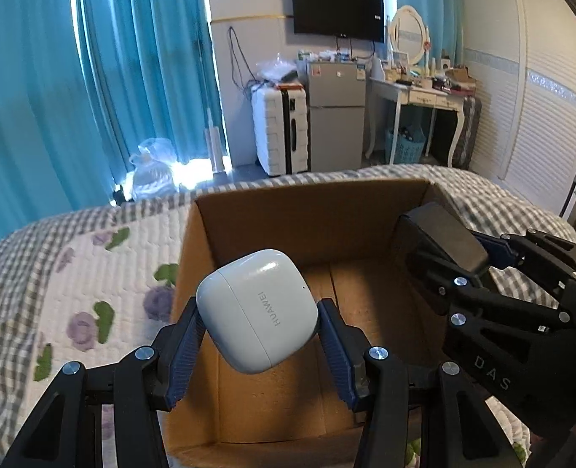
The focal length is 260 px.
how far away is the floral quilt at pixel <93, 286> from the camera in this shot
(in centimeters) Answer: Around 24.2 cm
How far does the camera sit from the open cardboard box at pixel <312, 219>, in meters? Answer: Around 0.232 m
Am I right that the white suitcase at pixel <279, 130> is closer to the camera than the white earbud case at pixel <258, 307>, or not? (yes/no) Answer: No
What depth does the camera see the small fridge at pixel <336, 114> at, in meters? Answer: Around 1.540 m
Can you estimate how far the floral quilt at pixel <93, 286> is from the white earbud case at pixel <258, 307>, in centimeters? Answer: Around 26.5 cm
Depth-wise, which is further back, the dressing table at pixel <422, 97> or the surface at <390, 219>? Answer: The dressing table at pixel <422, 97>
